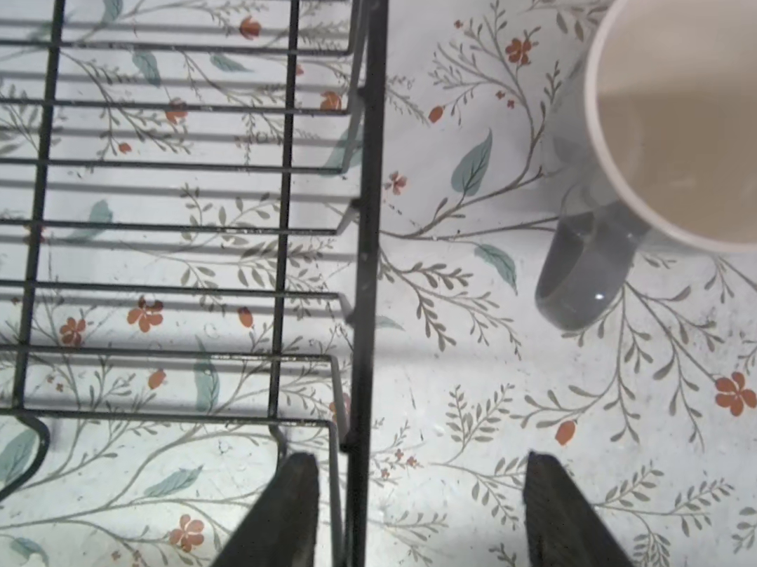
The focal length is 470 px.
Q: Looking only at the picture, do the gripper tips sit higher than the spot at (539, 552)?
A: Yes.
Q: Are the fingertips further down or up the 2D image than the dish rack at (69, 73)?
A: In the 2D image, the fingertips appear further down.
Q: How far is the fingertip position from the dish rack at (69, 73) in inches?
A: Looks like 10.2in.
